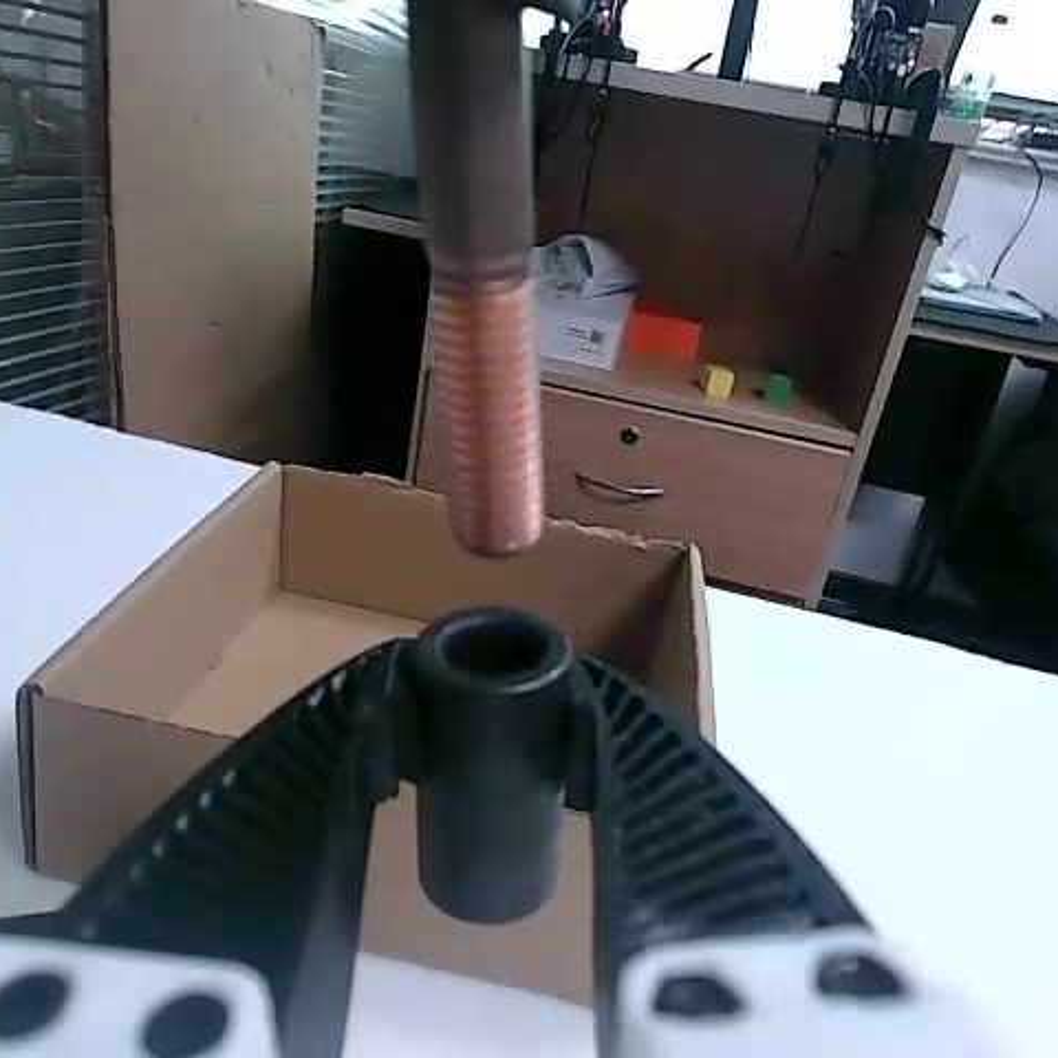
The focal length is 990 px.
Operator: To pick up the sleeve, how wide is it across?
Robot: approximately 1.8 centimeters
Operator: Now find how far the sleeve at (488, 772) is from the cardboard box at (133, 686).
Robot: approximately 16.3 centimeters
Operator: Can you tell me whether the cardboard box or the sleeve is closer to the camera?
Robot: the sleeve
